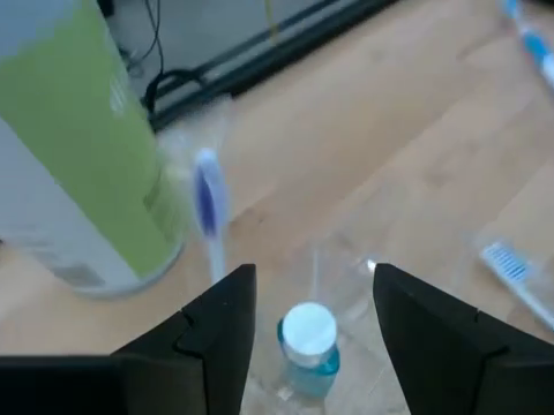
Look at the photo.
If a level laser beam moves upward across the image from its bottom, which of the slanting toothbrush at pixel (208, 206) or the teal white-capped tube at pixel (308, 338) does it cross first? Answer in JSON. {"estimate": "the teal white-capped tube"}
If fog creeps into the image from the top edge, which of the teal white-capped tube at pixel (308, 338) or the slanting toothbrush at pixel (208, 206) is swallowed first? Answer in JSON. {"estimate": "the slanting toothbrush"}
Looking from the camera, where would a wedge on the teal white-capped tube at pixel (308, 338) stop it from drifting sideways into the slanting toothbrush at pixel (208, 206), left or right? Answer in JSON. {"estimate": "left"}
